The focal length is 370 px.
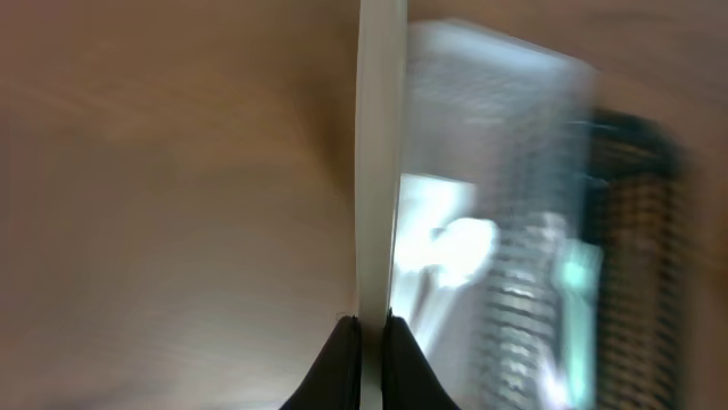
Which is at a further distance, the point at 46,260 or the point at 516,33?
the point at 516,33

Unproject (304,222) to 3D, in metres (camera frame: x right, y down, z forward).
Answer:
(-0.054, 0.015, 0.319)

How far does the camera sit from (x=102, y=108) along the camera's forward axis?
0.292 metres

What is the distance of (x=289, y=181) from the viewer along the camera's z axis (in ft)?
1.050

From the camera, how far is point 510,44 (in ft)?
1.264

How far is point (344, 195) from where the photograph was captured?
0.330 metres

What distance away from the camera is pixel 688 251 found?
413 mm

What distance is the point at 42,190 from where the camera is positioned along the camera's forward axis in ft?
0.908

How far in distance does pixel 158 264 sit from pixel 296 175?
0.426ft

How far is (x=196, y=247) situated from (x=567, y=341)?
34.9cm

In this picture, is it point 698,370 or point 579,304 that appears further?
point 698,370

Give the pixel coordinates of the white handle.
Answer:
[381,149]

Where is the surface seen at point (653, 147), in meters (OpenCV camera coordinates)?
(0.246, -0.050, 0.313)

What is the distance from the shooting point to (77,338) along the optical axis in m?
0.272

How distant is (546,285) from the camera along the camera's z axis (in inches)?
14.07

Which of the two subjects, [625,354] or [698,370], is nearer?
[625,354]

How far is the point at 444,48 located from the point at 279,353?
1.051 feet

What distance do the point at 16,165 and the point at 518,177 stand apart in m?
0.424
